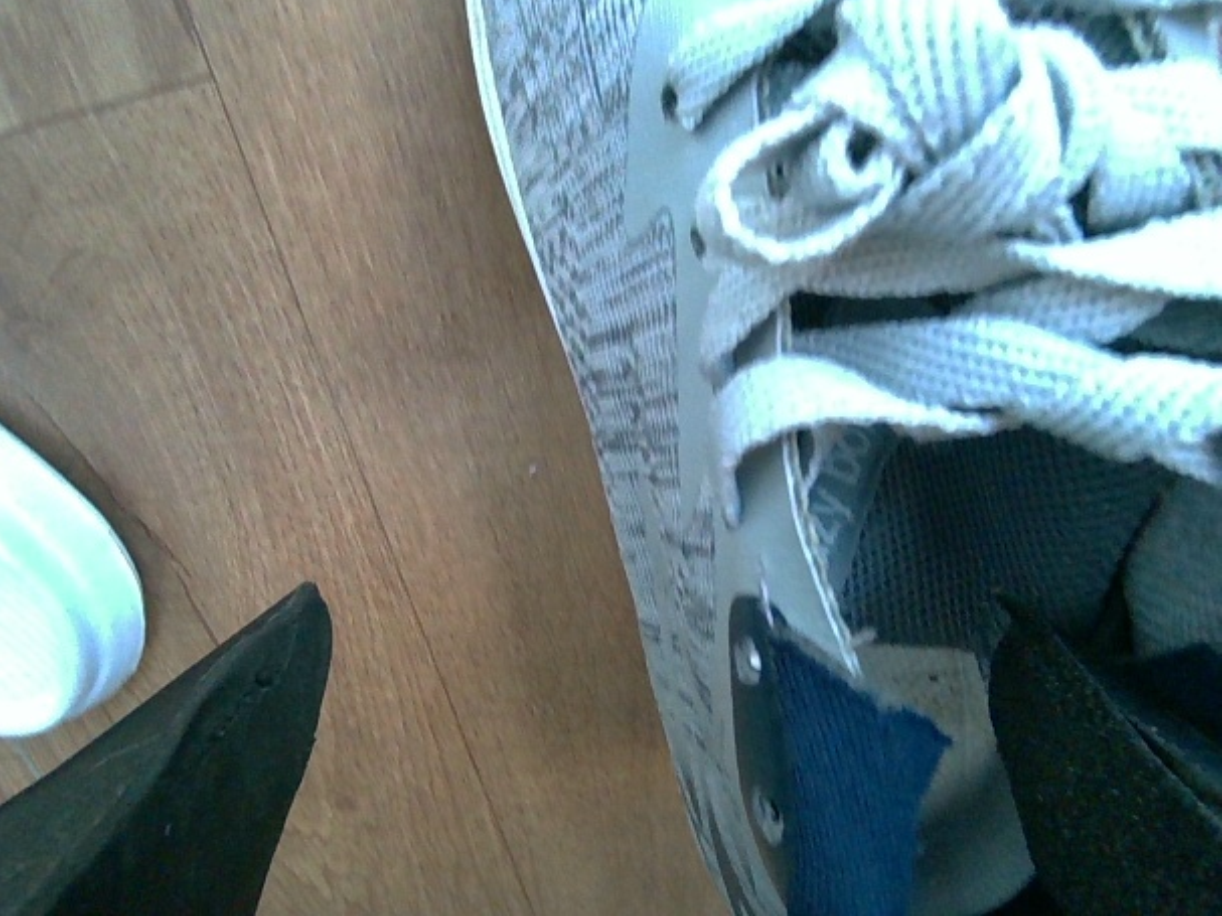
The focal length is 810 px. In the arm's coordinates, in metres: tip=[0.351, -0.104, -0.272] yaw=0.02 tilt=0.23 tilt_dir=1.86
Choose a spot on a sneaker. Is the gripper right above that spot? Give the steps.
Sneaker: at (870, 216)
Going straight down, the gripper lands at: (644, 587)
Offset right in the image ≈ 0.012 m
Offset up in the image ≈ 0.050 m
Image right, in the arm's axes = (cos(yaw), sin(yaw)) = (cos(0.02), sin(0.02)) = (1.000, 0.020)
Image up, in the arm's axes = (-sin(yaw), cos(yaw)) = (-0.020, 1.000)
Move = offset right * image right + offset up * image up = 0.012 * (1.000, 0.020) + 0.050 * (-0.020, 1.000) = (0.011, 0.050) m
New position = tip + move = (0.351, -0.104) + (0.011, 0.050) = (0.362, -0.054) m
Distance to move = sqrt(0.011^2 + 0.050^2) = 0.051 m
Lined up (within 0.02 m)? 0.051 >= 0.02, so no
